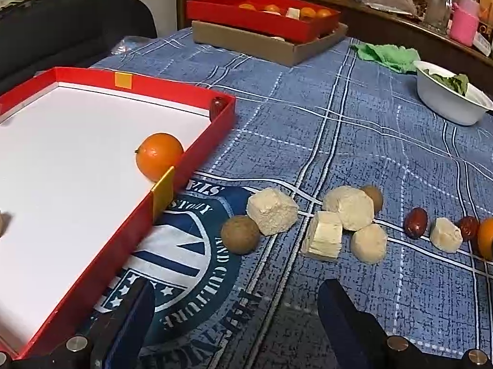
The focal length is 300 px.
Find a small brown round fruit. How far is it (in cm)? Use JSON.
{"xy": [241, 233], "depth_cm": 16.1}
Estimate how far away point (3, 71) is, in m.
0.73
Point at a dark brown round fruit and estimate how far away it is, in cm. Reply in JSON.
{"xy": [414, 226], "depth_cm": 17.7}
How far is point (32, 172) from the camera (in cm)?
20.2
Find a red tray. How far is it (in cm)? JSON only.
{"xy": [220, 10], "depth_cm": 41.9}
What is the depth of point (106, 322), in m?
0.08
